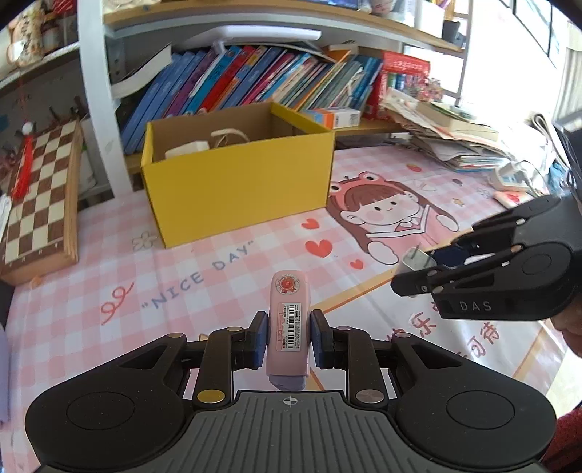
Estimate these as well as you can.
[request] What's the straight distance from the pink checked desk mat at [218, 262] over to the adapter at [415, 260]? Measure in centimeters. Number only.
[reply] 21.6
[request] What's the straight distance from the open yellow cardboard box at [236, 181] over to the white power strip at [509, 178]? Measure in centimeters. Number only.
[reply] 64.1
[request] What's the straight distance from the pink correction-tape case at [288, 321] over to the spot at pixel [202, 250]? Measure in centimeters. Number only.
[reply] 21.5
[request] What's the straight distance from the spot at pixel [314, 386] over to the spot at pixel [256, 241]? Measure in centimeters. Number only.
[reply] 19.5
[request] What's the straight distance from the spot at pixel [297, 226] over to the spot at pixel [154, 353]? Measure in centimeters. Number only.
[reply] 29.7
[request] What's the straight distance from the spot at pixel [272, 203] over to the spot at pixel [434, 115]? Measure in centimeters. Number only.
[reply] 48.3
